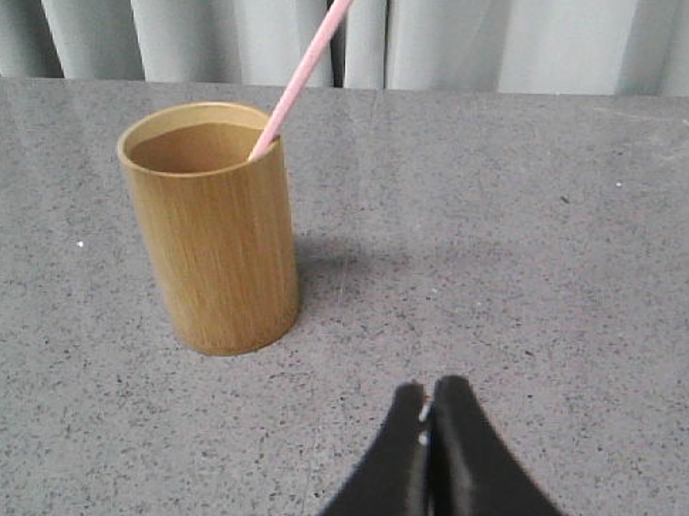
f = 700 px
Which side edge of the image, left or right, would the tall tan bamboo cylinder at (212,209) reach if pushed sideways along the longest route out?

Right

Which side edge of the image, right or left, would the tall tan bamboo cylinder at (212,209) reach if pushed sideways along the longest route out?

Right

